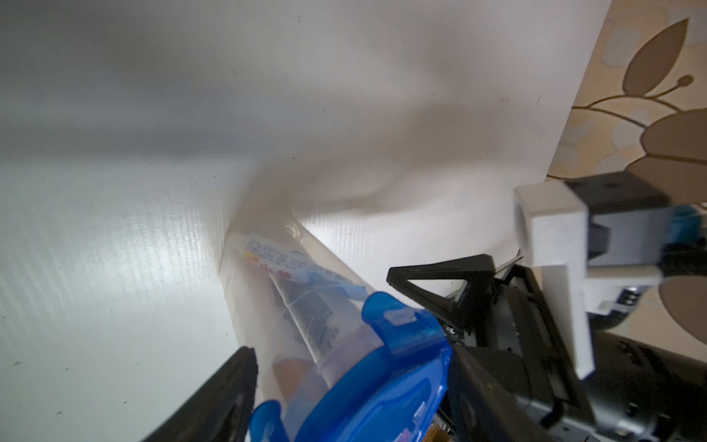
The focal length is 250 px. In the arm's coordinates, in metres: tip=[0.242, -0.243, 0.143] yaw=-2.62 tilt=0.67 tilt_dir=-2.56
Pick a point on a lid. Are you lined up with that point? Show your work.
Lid: at (381, 402)
Going straight down, the gripper lands at: (352, 359)
Error right in the image ≈ -0.008 m (measured in the arm's xy plane; from this camera angle, the point appears right of the landing spot)
Error up in the image ≈ 0.013 m (measured in the arm's xy plane; from this camera angle, the point appears below the landing spot)
Image right, in the arm's axes = (cos(yaw), sin(yaw)) = (cos(-2.62), sin(-2.62)) = (-0.867, -0.498)
Image up, in the arm's axes = (-sin(yaw), cos(yaw)) = (0.498, -0.867)
Move = error right × image right + error up × image up = -0.008 × (-0.867, -0.498) + 0.013 × (0.498, -0.867) = (0.013, -0.007) m
Goal = tip + move = (0.242, -0.243) + (0.013, -0.007) = (0.255, -0.250) m
Distance to move = √(0.013² + (-0.007)²) = 0.015 m
Lined up (within 0.02 m)? 0.015 < 0.02, so yes
